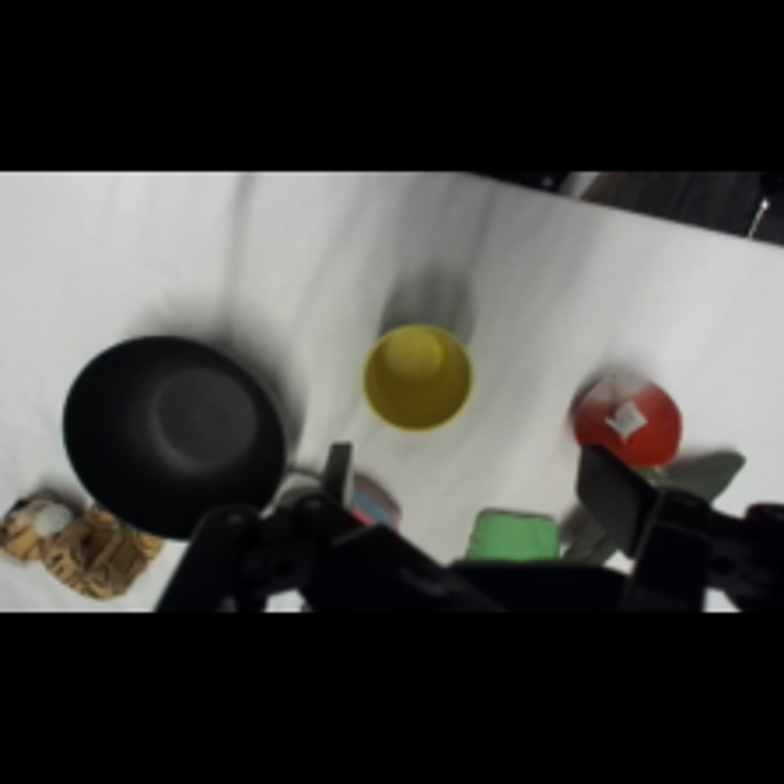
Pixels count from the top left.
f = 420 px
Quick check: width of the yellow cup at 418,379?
Approximately 8 cm
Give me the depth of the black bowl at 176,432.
Approximately 39 cm
